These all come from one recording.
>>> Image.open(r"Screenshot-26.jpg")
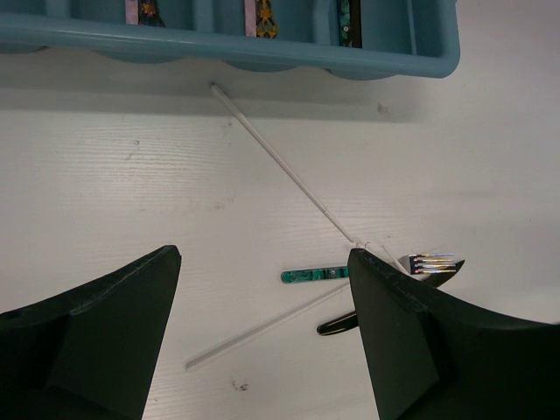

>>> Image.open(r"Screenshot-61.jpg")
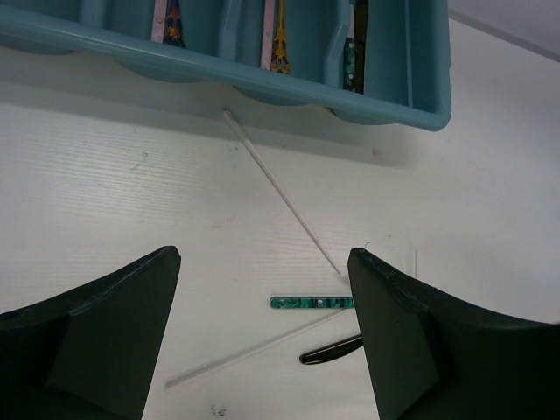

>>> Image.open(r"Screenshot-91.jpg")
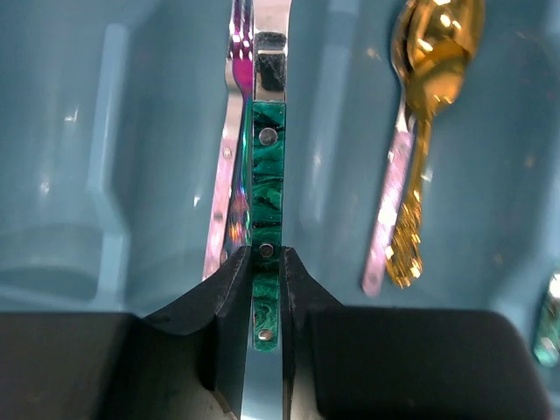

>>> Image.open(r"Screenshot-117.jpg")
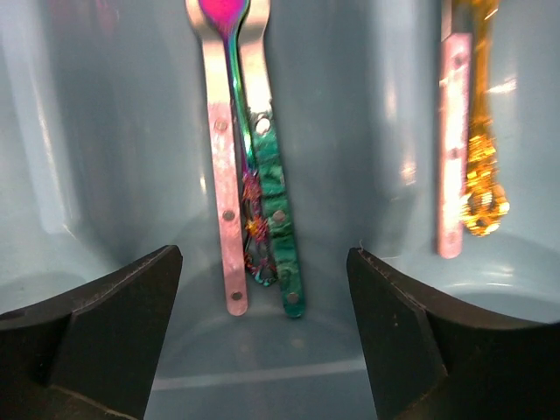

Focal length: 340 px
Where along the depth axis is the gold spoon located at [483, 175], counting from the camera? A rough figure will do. 18 centimetres
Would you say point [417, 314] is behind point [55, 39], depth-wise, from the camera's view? no
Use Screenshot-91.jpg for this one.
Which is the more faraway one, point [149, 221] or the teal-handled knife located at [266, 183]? point [149, 221]
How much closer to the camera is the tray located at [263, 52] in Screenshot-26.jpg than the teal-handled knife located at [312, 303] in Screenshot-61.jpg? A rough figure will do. 9 centimetres
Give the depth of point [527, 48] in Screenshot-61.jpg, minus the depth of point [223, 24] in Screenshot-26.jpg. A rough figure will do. 26 centimetres
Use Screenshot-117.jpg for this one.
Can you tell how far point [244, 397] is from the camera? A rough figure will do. 20 centimetres
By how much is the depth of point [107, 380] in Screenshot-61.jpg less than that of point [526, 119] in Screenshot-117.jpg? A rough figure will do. 8 centimetres
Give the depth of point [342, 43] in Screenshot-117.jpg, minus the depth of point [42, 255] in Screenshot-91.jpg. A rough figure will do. -10 centimetres
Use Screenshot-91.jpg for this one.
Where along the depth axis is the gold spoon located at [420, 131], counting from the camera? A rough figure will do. 22 centimetres
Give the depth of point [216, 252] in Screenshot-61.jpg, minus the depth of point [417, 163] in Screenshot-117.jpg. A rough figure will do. 18 centimetres
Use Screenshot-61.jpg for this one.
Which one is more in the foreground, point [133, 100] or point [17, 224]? point [17, 224]
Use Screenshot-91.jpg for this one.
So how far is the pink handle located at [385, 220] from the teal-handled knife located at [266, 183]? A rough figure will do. 13 centimetres
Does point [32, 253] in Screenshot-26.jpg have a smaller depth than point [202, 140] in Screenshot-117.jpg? no
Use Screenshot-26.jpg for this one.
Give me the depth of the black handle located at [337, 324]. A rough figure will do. 38 centimetres
